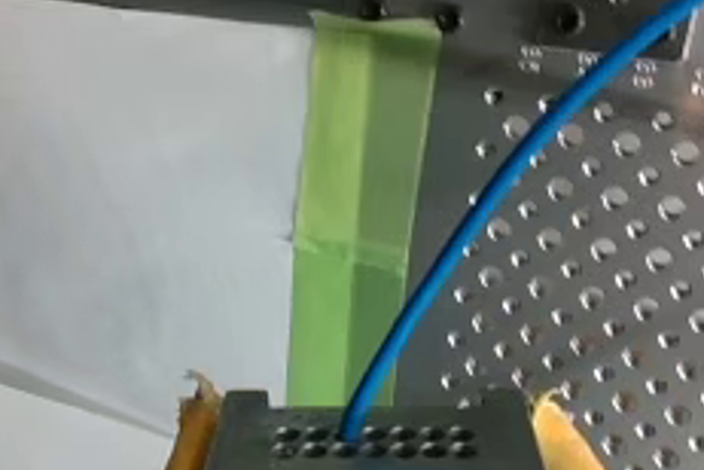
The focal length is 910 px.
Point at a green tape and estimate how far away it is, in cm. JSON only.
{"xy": [373, 56], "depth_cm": 35.0}
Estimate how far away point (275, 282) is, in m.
0.399
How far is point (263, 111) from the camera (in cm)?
37.4
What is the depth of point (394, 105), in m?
0.353
